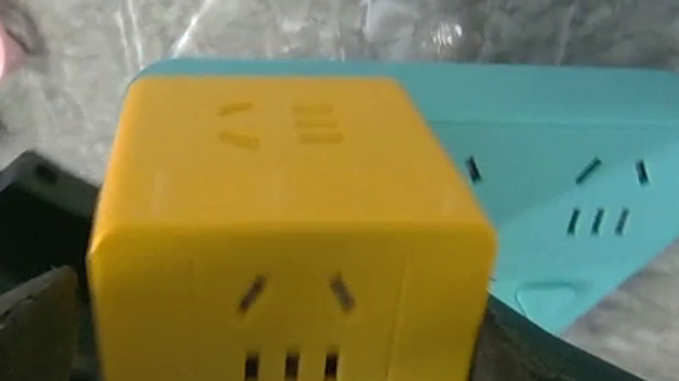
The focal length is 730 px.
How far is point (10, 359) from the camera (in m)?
0.11
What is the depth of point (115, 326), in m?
0.11
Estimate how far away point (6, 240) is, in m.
0.20
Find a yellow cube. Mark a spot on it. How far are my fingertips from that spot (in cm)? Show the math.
Where the fingertips would meet: at (251, 287), depth: about 14.9 cm
Yellow cube: at (293, 251), depth: about 10.4 cm
Forward = object depth - fingertip depth = 10.4 - 14.9 = -4.5 cm
Right of the fingertips: about 0.8 cm
Down from the fingertips: about -1.1 cm
Total distance = sqrt(forward^2 + right^2 + down^2) = sqrt((-4.5)^2 + 0.8^2 + (-1.1)^2) = 4.7 cm
